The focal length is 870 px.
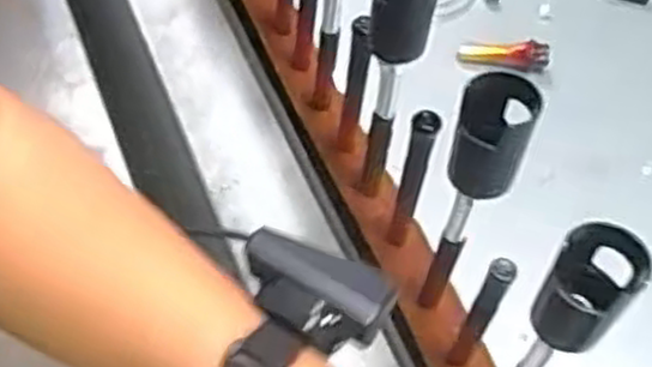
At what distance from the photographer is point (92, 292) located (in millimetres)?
371

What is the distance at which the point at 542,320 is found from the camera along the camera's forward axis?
1.548 feet

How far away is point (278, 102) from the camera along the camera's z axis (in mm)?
806

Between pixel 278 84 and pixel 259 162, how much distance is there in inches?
3.43

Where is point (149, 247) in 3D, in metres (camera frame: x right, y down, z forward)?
(-0.080, 0.029, 0.384)

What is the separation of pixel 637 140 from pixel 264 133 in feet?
1.122

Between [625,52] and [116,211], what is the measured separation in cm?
66.5

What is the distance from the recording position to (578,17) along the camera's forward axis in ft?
3.102

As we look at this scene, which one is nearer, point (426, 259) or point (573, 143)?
point (426, 259)

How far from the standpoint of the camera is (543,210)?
78.1cm

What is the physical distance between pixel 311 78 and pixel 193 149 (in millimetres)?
129

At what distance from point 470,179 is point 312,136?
0.898ft

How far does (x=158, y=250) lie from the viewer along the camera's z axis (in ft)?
1.262

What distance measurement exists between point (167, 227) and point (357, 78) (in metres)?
0.386

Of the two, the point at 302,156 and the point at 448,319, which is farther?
the point at 302,156

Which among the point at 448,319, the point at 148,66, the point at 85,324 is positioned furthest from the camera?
the point at 148,66

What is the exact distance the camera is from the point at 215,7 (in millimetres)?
916

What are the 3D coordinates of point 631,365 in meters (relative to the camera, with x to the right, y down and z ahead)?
(0.241, 0.146, 0.712)

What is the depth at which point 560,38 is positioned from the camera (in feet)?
3.021

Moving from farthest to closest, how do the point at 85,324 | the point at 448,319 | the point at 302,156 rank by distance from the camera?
the point at 302,156 → the point at 448,319 → the point at 85,324

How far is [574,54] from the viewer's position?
35.58 inches

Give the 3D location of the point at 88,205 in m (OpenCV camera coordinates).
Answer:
(-0.108, 0.010, 0.385)

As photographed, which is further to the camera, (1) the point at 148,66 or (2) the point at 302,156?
(1) the point at 148,66
